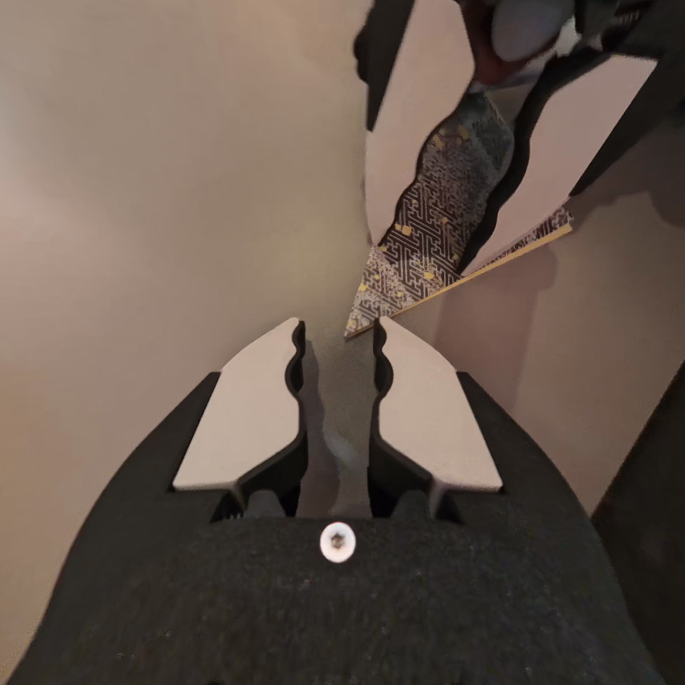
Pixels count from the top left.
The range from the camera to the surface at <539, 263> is 16.8 cm.
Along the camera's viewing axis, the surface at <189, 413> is 7.8 cm out.
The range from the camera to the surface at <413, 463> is 6.5 cm.
